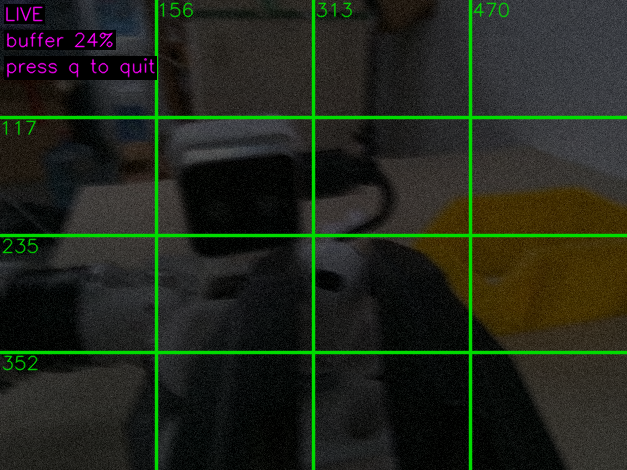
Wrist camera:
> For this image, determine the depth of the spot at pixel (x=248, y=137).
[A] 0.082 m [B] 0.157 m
[B]
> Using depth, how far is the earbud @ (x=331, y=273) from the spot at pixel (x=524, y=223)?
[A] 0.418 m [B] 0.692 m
[A]
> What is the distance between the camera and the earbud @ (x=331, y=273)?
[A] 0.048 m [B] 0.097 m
[B]
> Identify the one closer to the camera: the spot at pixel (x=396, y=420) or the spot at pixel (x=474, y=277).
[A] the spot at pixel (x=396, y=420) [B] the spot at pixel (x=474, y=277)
[A]
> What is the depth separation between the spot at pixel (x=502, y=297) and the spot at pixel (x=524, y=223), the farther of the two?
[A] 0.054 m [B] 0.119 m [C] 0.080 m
[B]
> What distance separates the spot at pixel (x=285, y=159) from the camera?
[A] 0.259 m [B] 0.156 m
[B]
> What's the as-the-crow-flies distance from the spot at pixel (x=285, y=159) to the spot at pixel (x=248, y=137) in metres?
0.015 m
